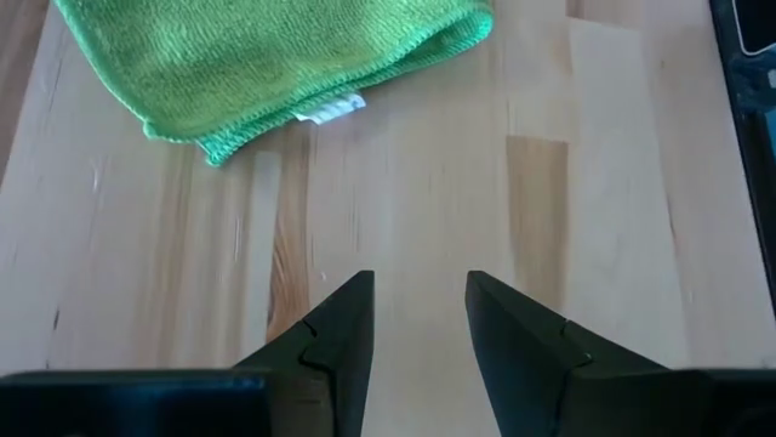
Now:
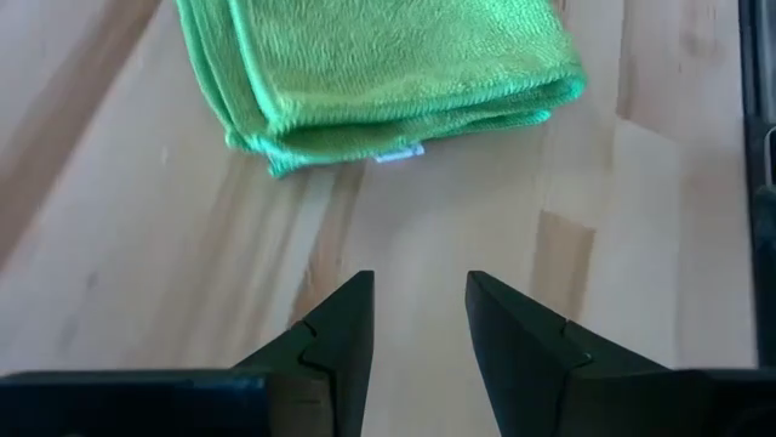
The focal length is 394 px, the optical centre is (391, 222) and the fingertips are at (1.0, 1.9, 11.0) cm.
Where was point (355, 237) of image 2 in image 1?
[317, 209]
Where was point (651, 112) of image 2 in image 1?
[604, 3]
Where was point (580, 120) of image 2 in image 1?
[528, 28]
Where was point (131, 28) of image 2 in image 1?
[22, 51]
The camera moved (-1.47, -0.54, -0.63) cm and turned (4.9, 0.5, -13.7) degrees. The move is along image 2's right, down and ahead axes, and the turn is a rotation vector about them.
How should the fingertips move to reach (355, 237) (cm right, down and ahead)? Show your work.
In image 1: (317, 209)
Lens distortion: small
With the camera's turn undone = (317, 209) rotated by (-4.9, -0.5, 13.7) degrees = (315, 225)
Disparity in x = 315 - 355 = -40 px
Pixels from centre = 315 - 391 = -76 px
Depth = (focal length * move right - pixels from centre * move ahead) / disparity = (394 * (-1.47) - (-76) * (-0.63)) / (-40) = (-579.18 - 47.88) / (-40) = -627.06 / (-40) = 15.7 cm
Right of the camera = (x - centre x) * depth / focal length = (355 - 391) * 15.7 / 394 = -1.4 cm
Down from the camera = (y - centre y) * depth / focal length = (237 - 222) * 15.7 / 394 = 0.6 cm
From the fingertips = (right, down, depth) - fingertips = (-1.4, 0.6, 15.7) - (1.0, 1.9, 11.0) = (-2.4, -1.3, 4.7) cm
Between the fingers? no
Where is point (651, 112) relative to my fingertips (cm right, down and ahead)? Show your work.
In image 1: (604, 3)
Lens distortion: small
With the camera's turn undone = (604, 3) rotated by (-4.9, -0.5, 13.7) degrees = (632, 99)
Disparity in x = 632 - 651 = -19 px
Pixels from centre = 632 - 391 = 241 px
Depth = (focal length * move right - pixels from centre * move ahead) / disparity = (394 * (-1.47) - 241 * (-0.63)) / (-19) = (-579.18 - (-151.83)) / (-19) = -427.35 / (-19) = 22.5 cm
Right of the camera: about 15.1 cm
Down from the camera: about -6.4 cm
From the fingertips = (right, down, depth) - fingertips = (15.1, -6.4, 22.5) - (1.0, 1.9, 11.0) = (14.1, -8.3, 11.5) cm
Between the fingers? no
